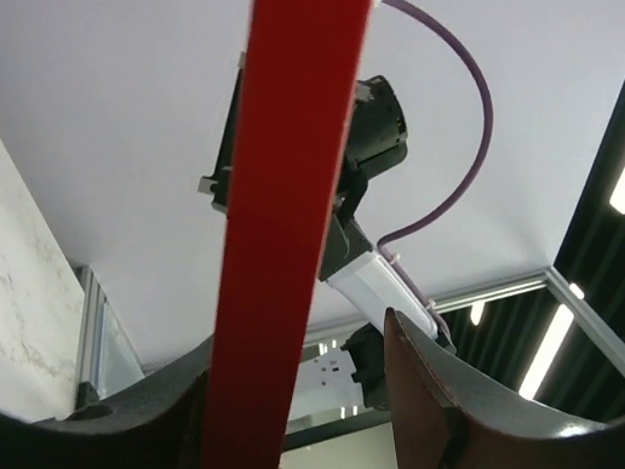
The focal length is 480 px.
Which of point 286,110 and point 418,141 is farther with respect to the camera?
point 418,141

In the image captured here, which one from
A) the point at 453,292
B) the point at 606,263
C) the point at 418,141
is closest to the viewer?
the point at 418,141

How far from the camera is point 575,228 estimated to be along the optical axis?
257.4cm

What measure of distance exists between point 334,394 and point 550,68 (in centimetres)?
58.7

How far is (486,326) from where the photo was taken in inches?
139.51

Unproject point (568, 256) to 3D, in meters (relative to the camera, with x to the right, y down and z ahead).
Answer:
(1.474, 0.125, 2.681)

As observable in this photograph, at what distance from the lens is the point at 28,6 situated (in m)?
0.512

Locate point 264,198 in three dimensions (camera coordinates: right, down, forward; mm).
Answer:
(-7, -5, 66)

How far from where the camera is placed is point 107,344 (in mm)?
745

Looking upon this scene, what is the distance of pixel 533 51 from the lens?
0.703 m

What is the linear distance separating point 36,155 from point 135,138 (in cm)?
12.2

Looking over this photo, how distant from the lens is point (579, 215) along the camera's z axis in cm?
252.2

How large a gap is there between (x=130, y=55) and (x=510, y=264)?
85.6 cm

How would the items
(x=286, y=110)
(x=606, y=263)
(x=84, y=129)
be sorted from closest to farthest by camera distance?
(x=286, y=110) → (x=84, y=129) → (x=606, y=263)

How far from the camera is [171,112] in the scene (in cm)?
62.7

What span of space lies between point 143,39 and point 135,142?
0.448 ft

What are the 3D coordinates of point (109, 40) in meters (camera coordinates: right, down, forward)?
(-0.231, -0.221, 0.553)

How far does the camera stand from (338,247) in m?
0.405

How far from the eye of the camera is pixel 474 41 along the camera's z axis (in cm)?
67.0

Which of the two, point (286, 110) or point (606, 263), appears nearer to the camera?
point (286, 110)

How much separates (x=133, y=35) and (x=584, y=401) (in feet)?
10.210

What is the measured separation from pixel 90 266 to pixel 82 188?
0.151 meters

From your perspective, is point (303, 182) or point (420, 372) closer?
point (303, 182)
